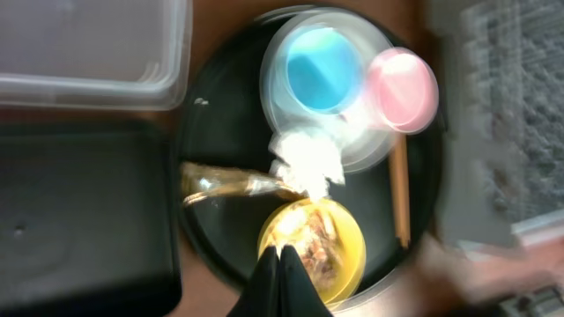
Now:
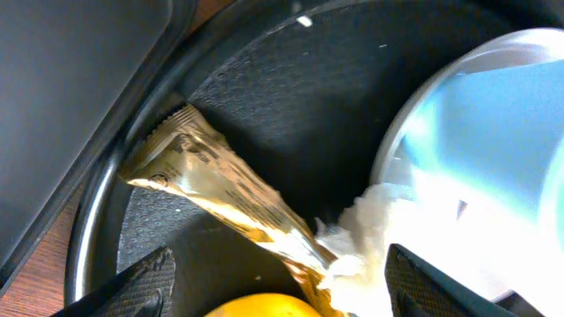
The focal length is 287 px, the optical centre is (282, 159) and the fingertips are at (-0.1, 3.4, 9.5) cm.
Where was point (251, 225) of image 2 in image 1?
[238, 187]
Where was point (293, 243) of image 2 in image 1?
[256, 179]
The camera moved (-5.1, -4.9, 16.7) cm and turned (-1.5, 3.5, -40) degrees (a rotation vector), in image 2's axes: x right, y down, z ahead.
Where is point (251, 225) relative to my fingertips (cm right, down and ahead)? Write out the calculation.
Match in image 1: (238, 187)
Lens distortion: small
Without the rotation = (238, 187) rotated by (1.5, -3.5, 40) degrees = (216, 139)
Disparity in y = 139 - 225 = -86 px
Pixels from centre = 139 - 159 = -20 px
Depth = (focal length * move down - pixels from centre * move ahead) / disparity = (287 * (-4.9) - (-20) * 16.7) / (-86) = (-1406.3 - (-334)) / (-86) = -1072.3 / (-86) = 12.5 cm
Right of the camera = (x - centre x) * depth / focal length = (251 - 282) * 12.5 / 287 = -1.4 cm
Down from the camera = (y - centre y) * depth / focal length = (225 - 159) * 12.5 / 287 = 2.9 cm
Offset = (right, down, depth) - fingertips = (-1.4, 2.9, 12.5) - (-0.1, 3.4, 9.5) = (-1.3, -0.5, 3.0) cm
Would closing now pinch that exact spot? no
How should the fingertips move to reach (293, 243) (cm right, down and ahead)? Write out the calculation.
Match in image 1: (256, 179)
Lens distortion: small
Without the rotation = (256, 179) rotated by (1.5, -3.5, 40) degrees = (235, 145)
Disparity in y = 145 - 243 = -98 px
Pixels from centre = 145 - 159 = -14 px
Depth = (focal length * move down - pixels from centre * move ahead) / disparity = (287 * (-4.9) - (-14) * 16.7) / (-98) = (-1406.3 - (-233.8)) / (-98) = -1172.5 / (-98) = 12.0 cm
Right of the camera = (x - centre x) * depth / focal length = (293 - 282) * 12.0 / 287 = 0.5 cm
Down from the camera = (y - centre y) * depth / focal length = (243 - 159) * 12.0 / 287 = 3.5 cm
Offset = (right, down, depth) - fingertips = (0.5, 3.5, 12.0) - (-0.1, 3.4, 9.5) = (0.6, 0.1, 2.5) cm
Would closing now pinch that exact spot? no
